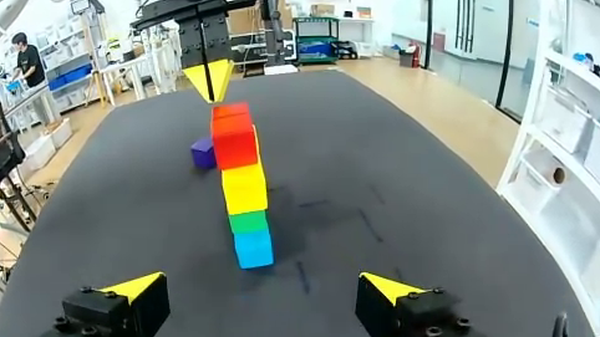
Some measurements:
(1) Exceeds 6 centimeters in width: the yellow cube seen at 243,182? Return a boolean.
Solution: False
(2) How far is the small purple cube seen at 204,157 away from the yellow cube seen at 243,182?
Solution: 18 centimeters.
